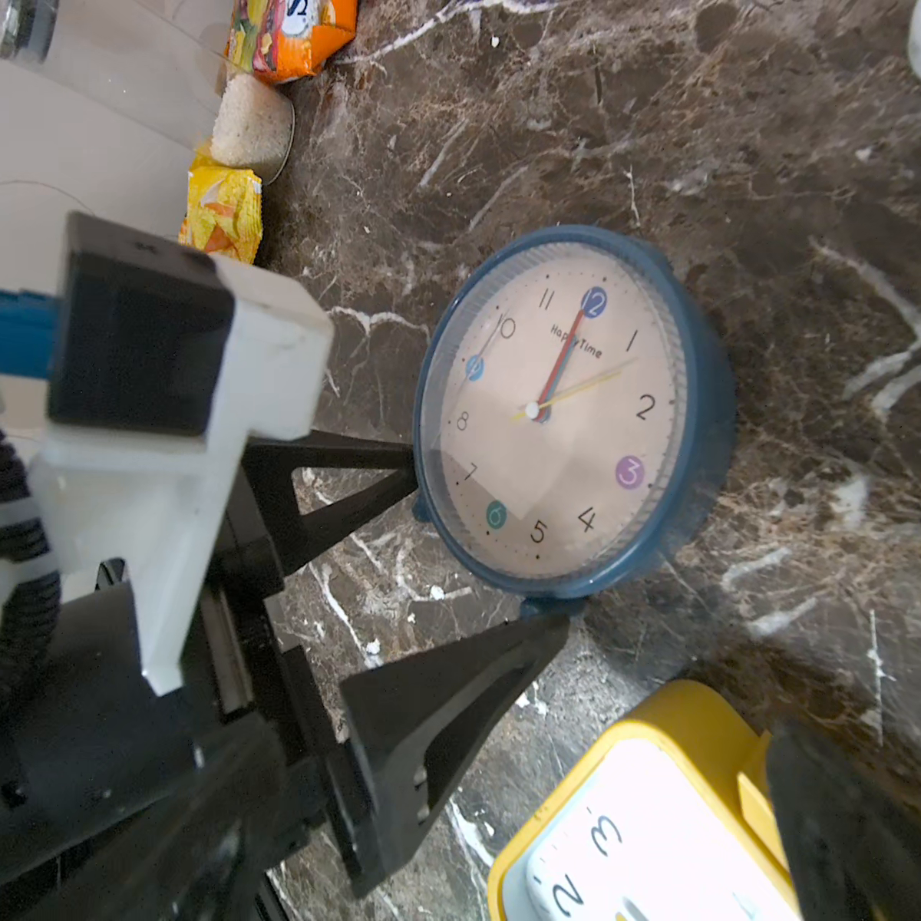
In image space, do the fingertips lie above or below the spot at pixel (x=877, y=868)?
In the image, the fingertips are above the spot at pixel (x=877, y=868).

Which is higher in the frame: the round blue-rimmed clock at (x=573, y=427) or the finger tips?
In the frame, the round blue-rimmed clock at (x=573, y=427) appears higher than the finger tips.

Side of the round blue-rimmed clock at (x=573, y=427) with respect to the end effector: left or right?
With the gripper as reference, the round blue-rimmed clock at (x=573, y=427) sits to the right.

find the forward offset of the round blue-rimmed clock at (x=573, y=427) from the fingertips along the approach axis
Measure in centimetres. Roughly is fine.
To be level with the round blue-rimmed clock at (x=573, y=427), the gripper must still advance 11cm.

